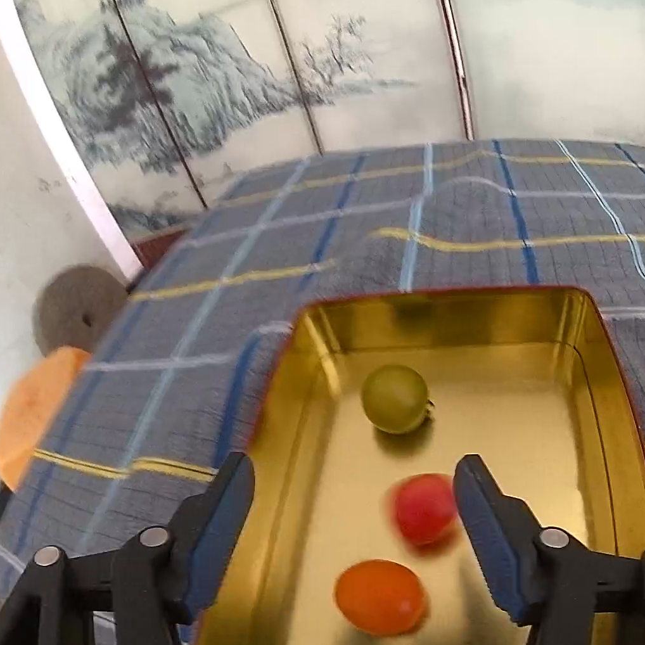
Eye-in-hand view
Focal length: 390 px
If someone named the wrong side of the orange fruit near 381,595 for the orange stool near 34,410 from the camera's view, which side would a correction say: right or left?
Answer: left
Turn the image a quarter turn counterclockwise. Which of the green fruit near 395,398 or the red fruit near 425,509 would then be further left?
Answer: the green fruit
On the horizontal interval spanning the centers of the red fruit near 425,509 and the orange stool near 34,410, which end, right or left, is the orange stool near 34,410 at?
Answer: left
